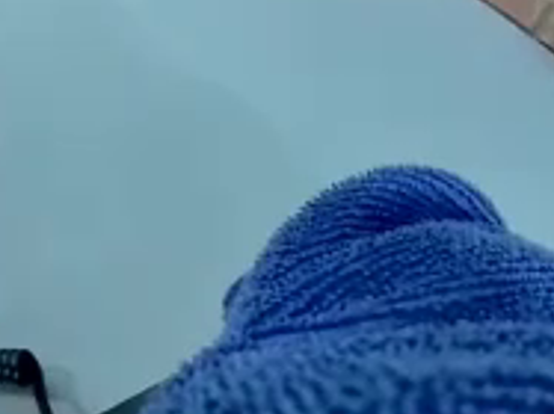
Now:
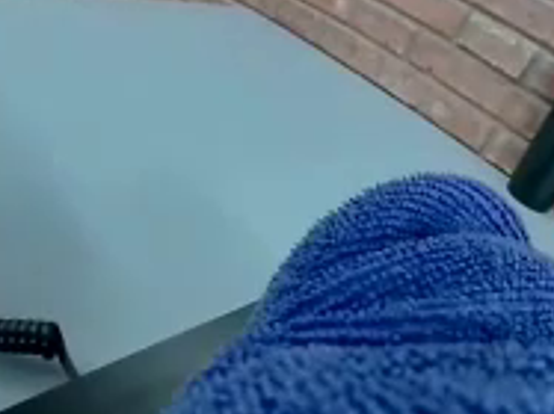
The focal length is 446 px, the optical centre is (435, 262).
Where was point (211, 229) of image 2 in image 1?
[196, 183]
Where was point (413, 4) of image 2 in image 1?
out of view
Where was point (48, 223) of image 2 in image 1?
[22, 208]
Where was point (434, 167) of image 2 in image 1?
[474, 58]
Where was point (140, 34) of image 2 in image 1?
out of view
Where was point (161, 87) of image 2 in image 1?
[148, 0]
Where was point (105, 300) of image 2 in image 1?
[81, 295]
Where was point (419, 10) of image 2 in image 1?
out of view
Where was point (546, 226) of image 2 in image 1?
out of view
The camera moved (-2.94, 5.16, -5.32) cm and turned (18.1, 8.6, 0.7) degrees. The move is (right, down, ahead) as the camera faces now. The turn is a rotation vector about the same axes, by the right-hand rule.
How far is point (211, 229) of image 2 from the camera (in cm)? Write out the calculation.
In image 1: (196, 183)
Lens distortion: too large to triangulate
Depth ≈ 27.3 cm
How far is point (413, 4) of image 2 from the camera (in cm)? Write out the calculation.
In image 1: out of view, so can't triangulate
Depth ≈ 61.1 cm
